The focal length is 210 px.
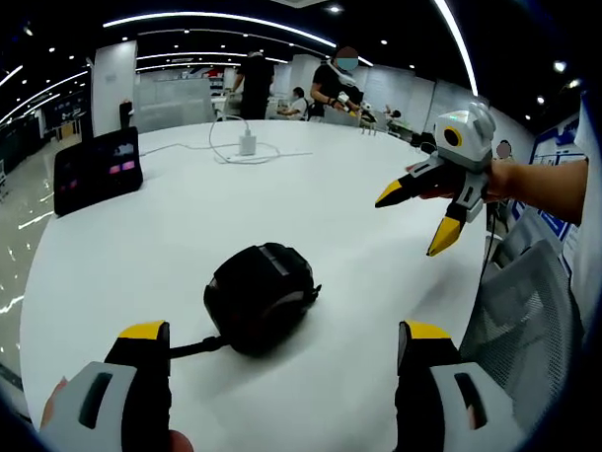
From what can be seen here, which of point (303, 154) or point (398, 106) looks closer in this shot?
point (303, 154)

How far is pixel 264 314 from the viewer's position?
0.129m

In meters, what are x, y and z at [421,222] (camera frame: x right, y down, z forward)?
(0.272, -0.008, 0.415)

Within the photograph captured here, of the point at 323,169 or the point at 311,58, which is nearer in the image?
the point at 323,169

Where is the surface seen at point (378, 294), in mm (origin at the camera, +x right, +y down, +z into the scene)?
(97, 84, 237)

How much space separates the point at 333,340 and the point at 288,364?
0.050 meters

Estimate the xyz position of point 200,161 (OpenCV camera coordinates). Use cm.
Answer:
(-25.9, -17.0, 48.2)

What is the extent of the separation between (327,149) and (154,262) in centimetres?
68.7

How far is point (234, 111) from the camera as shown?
246.0 cm

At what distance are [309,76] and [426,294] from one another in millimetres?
6547

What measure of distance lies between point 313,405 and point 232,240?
222mm

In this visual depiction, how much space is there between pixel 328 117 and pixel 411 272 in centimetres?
154.2

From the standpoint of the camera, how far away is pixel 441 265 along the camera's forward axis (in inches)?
11.83

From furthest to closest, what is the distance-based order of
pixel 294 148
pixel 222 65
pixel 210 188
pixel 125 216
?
pixel 222 65
pixel 294 148
pixel 210 188
pixel 125 216

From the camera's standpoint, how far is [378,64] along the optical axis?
4.776 metres

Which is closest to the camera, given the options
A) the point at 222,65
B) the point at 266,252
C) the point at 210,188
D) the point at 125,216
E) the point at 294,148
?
the point at 266,252

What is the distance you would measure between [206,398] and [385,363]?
16.8 centimetres

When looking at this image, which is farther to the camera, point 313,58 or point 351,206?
point 313,58

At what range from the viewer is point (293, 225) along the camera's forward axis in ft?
1.062

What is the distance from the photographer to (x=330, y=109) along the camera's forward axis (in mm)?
1464

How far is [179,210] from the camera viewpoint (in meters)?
0.302

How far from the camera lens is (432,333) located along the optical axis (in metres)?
0.083

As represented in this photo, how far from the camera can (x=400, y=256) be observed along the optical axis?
30.7 centimetres
